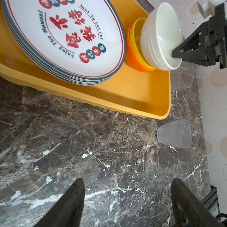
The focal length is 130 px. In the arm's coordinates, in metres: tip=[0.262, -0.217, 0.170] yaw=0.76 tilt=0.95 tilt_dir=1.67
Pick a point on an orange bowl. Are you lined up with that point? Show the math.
Orange bowl: at (134, 60)
Spot straight below the gripper: (62, 164)
Error right in the image: about 0.114 m
Error up in the image: about 0.203 m
Image right, in the arm's axes = (cos(yaw), sin(yaw)) = (cos(0.76), sin(0.76)) = (0.725, 0.689)
Image up, in the arm's axes = (-sin(yaw), cos(yaw)) = (-0.689, 0.725)
Move = error right * image right + error up * image up = 0.114 * (0.725, 0.689) + 0.203 * (-0.689, 0.725) = (-0.057, 0.226) m
Target = tip + move = (0.262, -0.217) + (-0.057, 0.226) = (0.205, 0.009) m
Distance to move = sqrt((-0.057)^2 + 0.226^2) = 0.233 m
Lined up (within 0.02 m)? 0.233 >= 0.02, so no
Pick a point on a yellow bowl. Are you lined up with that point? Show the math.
Yellow bowl: at (136, 33)
Spot straight below the gripper: (62, 164)
Error right in the image: about 0.106 m
Error up in the image: about 0.255 m
Image right, in the arm's axes = (cos(yaw), sin(yaw)) = (cos(0.76), sin(0.76)) = (0.725, 0.689)
Image up, in the arm's axes = (-sin(yaw), cos(yaw)) = (-0.689, 0.725)
Move = error right * image right + error up * image up = 0.106 * (0.725, 0.689) + 0.255 * (-0.689, 0.725) = (-0.099, 0.258) m
Target = tip + move = (0.262, -0.217) + (-0.099, 0.258) = (0.163, 0.041) m
Distance to move = sqrt((-0.099)^2 + 0.258^2) = 0.276 m
Lined up (within 0.02 m)? 0.276 >= 0.02, so no
